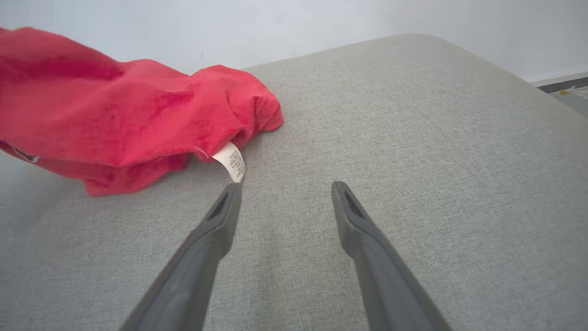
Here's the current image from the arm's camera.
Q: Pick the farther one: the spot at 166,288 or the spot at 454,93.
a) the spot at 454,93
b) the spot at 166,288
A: a
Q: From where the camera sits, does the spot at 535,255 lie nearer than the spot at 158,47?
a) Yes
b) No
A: a
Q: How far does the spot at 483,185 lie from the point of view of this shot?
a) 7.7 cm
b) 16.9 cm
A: b
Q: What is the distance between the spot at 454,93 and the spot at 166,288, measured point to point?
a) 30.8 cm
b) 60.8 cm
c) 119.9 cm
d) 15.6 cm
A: a
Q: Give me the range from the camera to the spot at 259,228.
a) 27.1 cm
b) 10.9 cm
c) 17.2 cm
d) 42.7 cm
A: c
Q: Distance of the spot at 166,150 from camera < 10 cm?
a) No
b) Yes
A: a
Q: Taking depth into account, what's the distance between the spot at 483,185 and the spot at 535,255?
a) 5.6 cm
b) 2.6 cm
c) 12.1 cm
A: a
